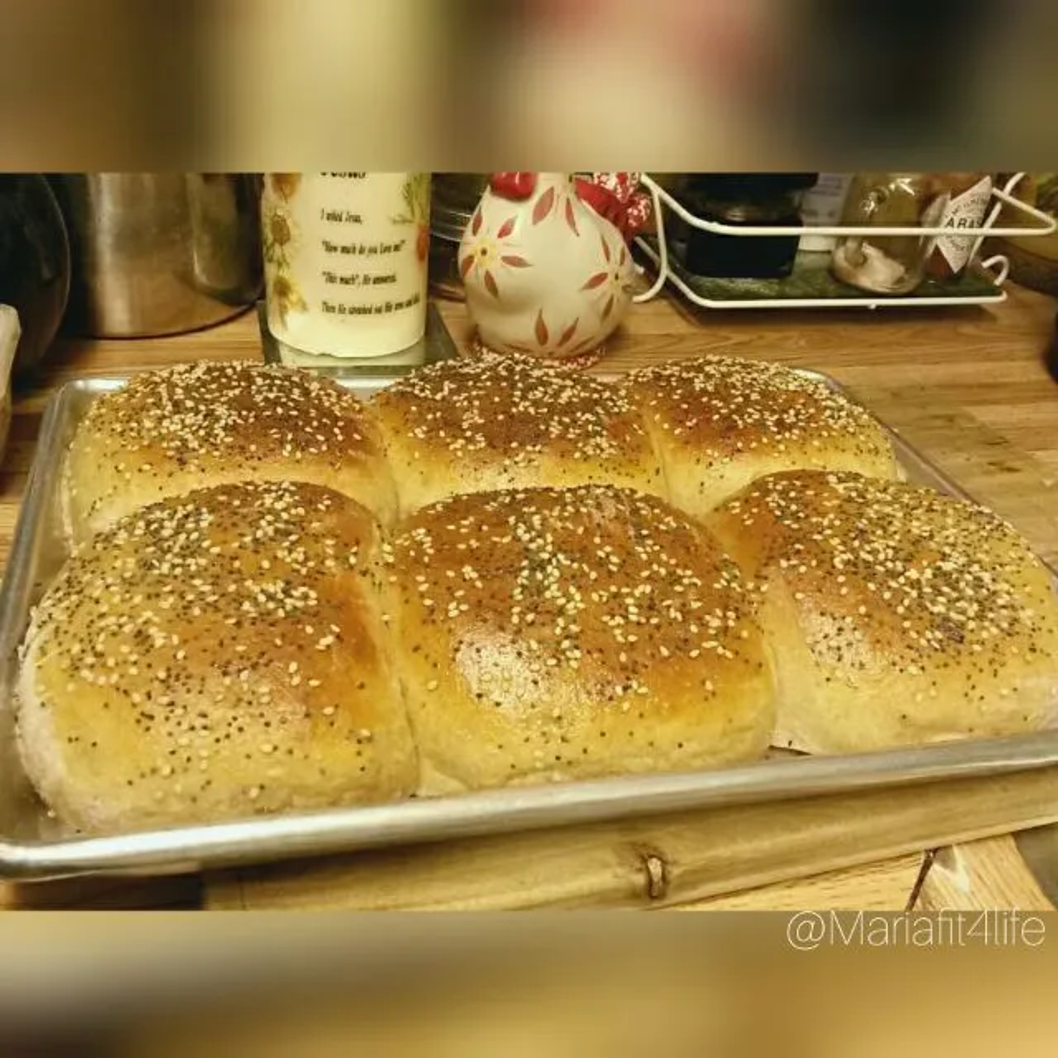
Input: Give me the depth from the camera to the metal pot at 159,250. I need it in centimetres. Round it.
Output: Looks like 74 cm.
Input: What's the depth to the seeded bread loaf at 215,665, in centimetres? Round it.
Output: The camera is 53 cm from the seeded bread loaf at 215,665.
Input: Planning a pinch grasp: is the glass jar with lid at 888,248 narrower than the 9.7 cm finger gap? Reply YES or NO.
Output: YES.
